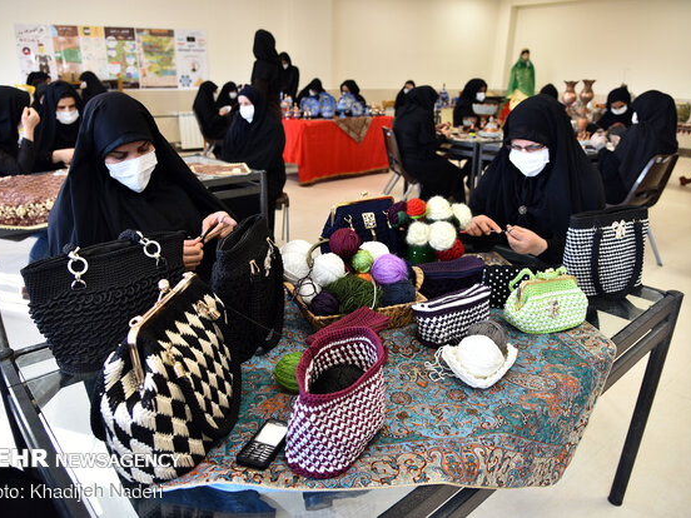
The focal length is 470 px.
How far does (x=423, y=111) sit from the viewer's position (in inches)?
185

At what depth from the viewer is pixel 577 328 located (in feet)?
4.01

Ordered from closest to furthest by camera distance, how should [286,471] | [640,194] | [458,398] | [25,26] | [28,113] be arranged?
[286,471]
[458,398]
[28,113]
[640,194]
[25,26]

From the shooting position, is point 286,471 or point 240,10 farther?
point 240,10

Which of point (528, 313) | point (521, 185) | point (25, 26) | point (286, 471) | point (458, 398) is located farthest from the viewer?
point (25, 26)

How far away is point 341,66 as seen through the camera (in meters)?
9.46

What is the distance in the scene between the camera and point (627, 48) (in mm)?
9734

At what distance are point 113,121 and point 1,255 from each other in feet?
9.92

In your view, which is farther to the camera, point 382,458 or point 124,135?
point 124,135

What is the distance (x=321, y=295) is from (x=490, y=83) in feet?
42.4

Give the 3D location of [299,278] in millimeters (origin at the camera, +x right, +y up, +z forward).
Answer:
(-119, -50, 1226)

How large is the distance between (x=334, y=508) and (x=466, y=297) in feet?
1.84

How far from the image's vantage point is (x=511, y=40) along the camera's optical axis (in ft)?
39.1

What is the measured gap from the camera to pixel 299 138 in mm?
6042

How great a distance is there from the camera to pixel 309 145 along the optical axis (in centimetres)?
605

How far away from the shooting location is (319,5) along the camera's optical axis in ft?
27.3

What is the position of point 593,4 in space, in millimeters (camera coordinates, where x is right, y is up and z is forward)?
(5241, 5377, 10153)

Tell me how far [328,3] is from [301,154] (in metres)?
3.99

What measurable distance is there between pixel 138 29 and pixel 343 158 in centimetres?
394

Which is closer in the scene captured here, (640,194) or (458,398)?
(458,398)

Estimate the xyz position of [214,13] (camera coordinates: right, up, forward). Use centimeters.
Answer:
(-219, 412, 791)

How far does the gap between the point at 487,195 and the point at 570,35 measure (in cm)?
1063

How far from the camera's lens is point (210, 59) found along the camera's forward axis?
807 cm
